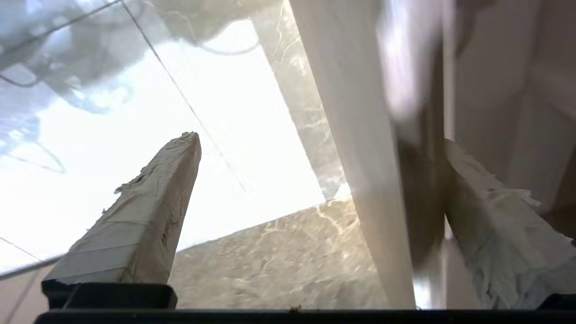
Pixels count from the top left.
foreground pick, the spot at pixel <153, 97> vs the spot at pixel <101, 172> - the spot at pixel <153, 97>
further back: the spot at pixel <155, 137> or the spot at pixel <288, 41> - the spot at pixel <155, 137>
camera depth of the spot at pixel <271, 59> - 48 cm
